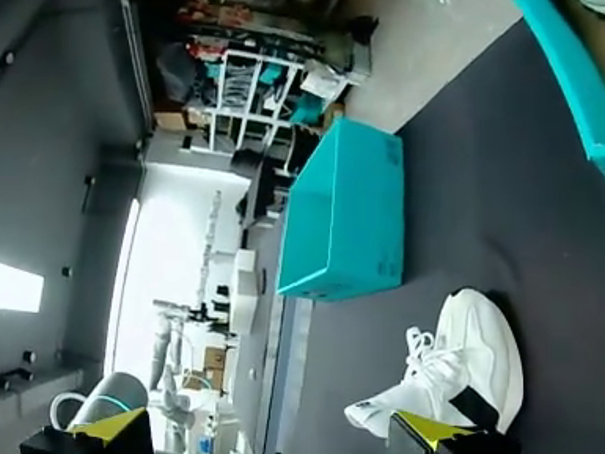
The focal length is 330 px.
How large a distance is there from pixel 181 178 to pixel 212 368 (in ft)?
9.425

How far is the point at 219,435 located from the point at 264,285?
2.993 metres

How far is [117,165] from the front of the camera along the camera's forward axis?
15.256ft

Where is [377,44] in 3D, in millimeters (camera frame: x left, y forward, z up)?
(-760, 2858, 1829)

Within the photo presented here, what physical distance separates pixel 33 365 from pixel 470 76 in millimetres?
4777

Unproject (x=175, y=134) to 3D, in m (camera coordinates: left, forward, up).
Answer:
(1.981, 4.922, 1.569)

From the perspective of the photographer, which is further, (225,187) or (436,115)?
(225,187)

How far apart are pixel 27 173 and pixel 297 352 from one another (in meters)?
3.553

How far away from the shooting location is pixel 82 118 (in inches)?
143.63

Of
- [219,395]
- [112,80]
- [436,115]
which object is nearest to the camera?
[436,115]

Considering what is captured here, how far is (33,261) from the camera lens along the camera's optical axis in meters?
2.997

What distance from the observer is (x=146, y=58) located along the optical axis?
3.626m

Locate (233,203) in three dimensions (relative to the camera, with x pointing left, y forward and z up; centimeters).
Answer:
(100.4, 479.9, 36.3)

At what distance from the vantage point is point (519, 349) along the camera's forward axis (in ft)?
0.907

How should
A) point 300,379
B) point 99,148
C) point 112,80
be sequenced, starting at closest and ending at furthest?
point 300,379, point 112,80, point 99,148

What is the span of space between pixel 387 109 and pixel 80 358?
496.4cm

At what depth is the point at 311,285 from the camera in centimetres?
64.3

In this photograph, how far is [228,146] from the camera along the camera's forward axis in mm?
4848

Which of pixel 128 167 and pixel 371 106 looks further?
pixel 128 167

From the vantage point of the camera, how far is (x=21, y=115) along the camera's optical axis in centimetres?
233.0

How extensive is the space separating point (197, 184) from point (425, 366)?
4.915m

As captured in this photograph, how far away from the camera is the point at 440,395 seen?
0.264 m

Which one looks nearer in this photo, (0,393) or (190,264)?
(0,393)
